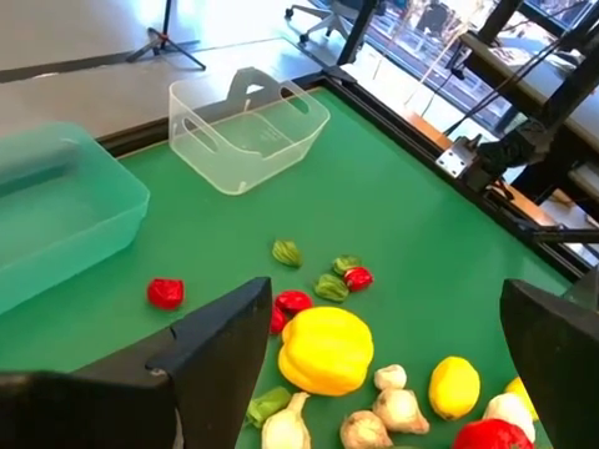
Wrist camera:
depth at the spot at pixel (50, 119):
1.70 m
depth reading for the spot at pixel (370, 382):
0.42 m
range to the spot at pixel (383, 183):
0.67 m
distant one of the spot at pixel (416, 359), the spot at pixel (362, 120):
the spot at pixel (362, 120)
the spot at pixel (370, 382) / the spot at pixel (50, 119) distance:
1.77 m
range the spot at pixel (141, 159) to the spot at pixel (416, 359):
0.41 m
